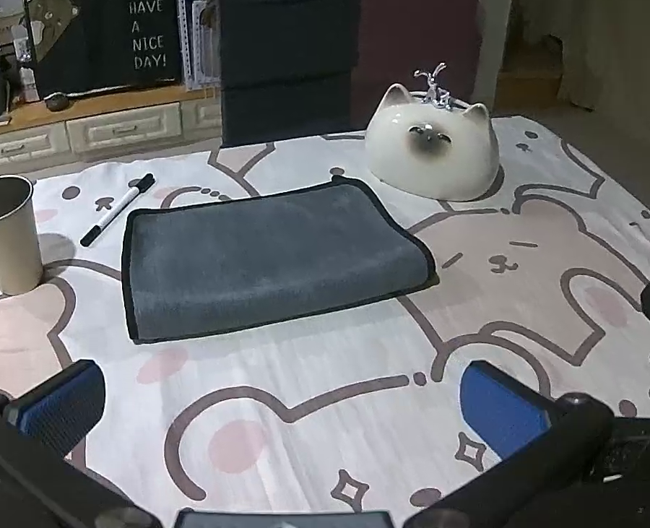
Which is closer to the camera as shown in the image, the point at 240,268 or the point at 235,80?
the point at 240,268

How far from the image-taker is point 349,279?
1.673 feet

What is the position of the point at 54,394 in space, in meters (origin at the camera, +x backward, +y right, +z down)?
(-0.109, -0.061, 0.030)

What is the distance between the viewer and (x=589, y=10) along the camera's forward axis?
2.600 m

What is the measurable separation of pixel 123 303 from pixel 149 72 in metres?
1.834

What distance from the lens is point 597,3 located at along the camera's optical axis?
8.280 ft

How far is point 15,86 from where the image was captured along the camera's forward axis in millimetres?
1974

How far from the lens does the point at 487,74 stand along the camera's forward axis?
2.553 metres

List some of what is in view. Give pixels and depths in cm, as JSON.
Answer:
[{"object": "grey towel", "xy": [266, 256], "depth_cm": 54.2}, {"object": "white cat-shaped pot", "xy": [435, 150], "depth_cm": 62.5}, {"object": "metal cup", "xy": [1, 232], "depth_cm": 43.3}, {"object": "dark chair", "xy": [287, 58], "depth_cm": 128.2}, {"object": "black pen", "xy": [118, 207], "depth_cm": 60.7}]

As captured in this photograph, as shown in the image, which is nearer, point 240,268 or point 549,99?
point 240,268

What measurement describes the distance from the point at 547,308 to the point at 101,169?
578 millimetres

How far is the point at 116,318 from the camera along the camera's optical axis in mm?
479

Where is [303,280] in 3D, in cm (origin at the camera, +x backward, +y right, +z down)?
(-50.5, -2.0, 1.6)

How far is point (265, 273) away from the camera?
1.707 ft

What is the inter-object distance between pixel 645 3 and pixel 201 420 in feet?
9.669

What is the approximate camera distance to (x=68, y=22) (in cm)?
179.0

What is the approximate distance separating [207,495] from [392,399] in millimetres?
168
